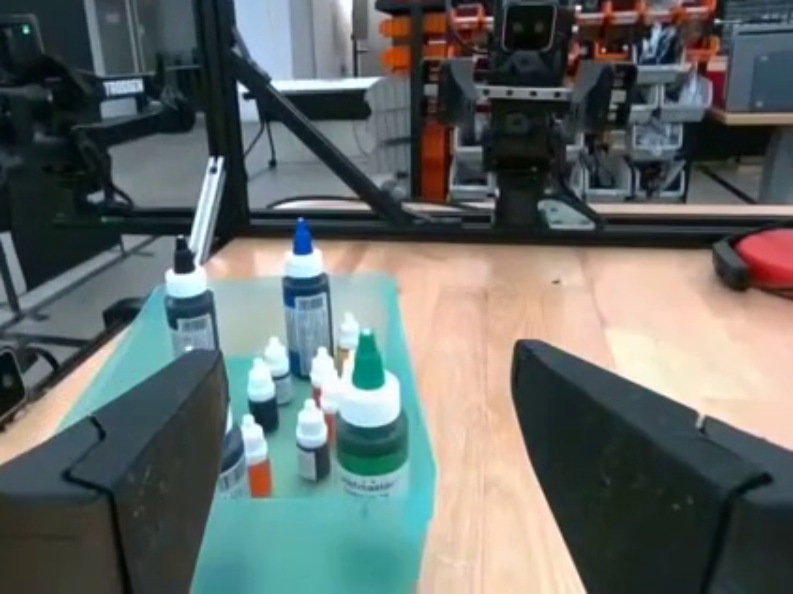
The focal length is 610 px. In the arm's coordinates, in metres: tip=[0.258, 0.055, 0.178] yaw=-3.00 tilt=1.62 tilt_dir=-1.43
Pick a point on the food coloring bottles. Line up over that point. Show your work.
Food coloring bottles: pixel (370, 426)
Where the gripper would land: below the image
Error right in the image ≈ 0.007 m
Error up in the image ≈ 0.128 m
Image right, in the arm's axes = (cos(yaw), sin(yaw)) = (cos(-3.00), sin(-3.00)) = (-0.990, -0.141)
Image up, in the arm's axes = (-sin(yaw), cos(yaw)) = (0.141, -0.990)
Move = error right * image right + error up * image up = 0.007 * (-0.990, -0.141) + 0.128 * (0.141, -0.990) = (0.011, -0.128) m
New position = tip + move = (0.258, 0.055) + (0.011, -0.128) = (0.269, -0.073) m
Length of the move = sqrt(0.011^2 + (-0.128)^2) = 0.128 m
Lined up already (within 0.02 m)? 0.128 >= 0.02, so no
